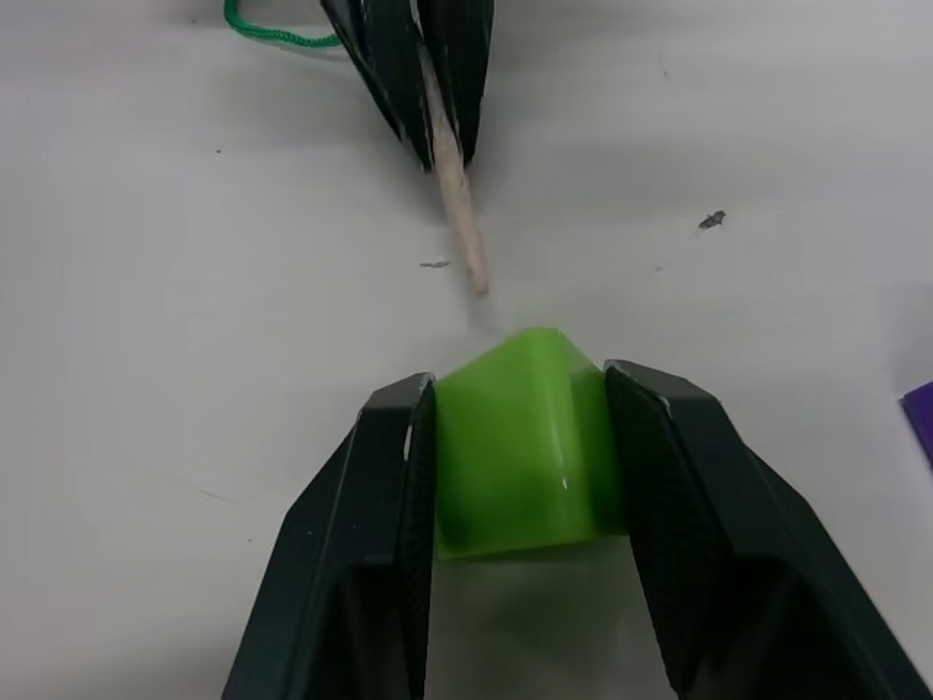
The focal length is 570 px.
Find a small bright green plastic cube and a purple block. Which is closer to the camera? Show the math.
Small bright green plastic cube: pixel (526, 451), depth ~ 8.1 cm
Purple block: pixel (919, 401), depth ~ 10.4 cm
Depths: 8.1 < 10.4
Answer: small bright green plastic cube
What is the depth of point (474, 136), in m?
0.11
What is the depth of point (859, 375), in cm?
10.9
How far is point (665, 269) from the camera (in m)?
0.12
